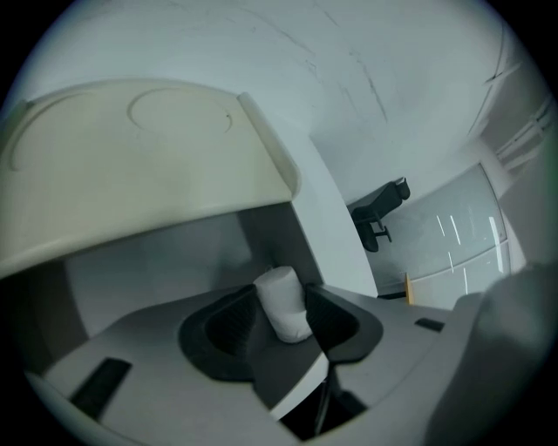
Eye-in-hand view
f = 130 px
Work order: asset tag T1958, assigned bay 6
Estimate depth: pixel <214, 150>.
0.066 m
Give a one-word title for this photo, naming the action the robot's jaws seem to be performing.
Gripping
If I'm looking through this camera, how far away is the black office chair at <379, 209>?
1.454 m
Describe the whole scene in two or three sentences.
A wide-angle view looks past a gripper with dark jaws around a white, roughly cylindrical object. Behind it is a pale, shelf-like surface with a shadowed opening beneath. Off to the right, an office chair and a glossy panel with light reflections stand in a pale room.
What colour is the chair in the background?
The chair is black.
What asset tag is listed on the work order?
Asset tag T1958
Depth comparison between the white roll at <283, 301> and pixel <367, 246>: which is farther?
pixel <367, 246>
